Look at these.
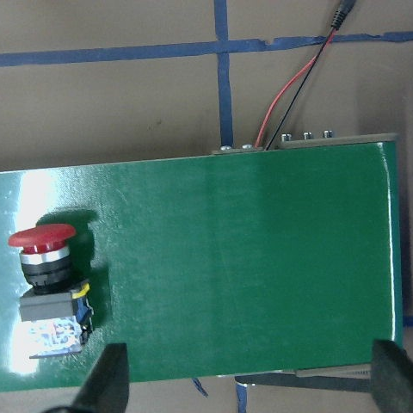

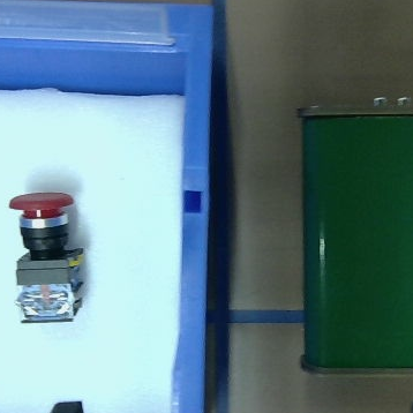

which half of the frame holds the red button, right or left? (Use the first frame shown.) left
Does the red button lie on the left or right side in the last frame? left
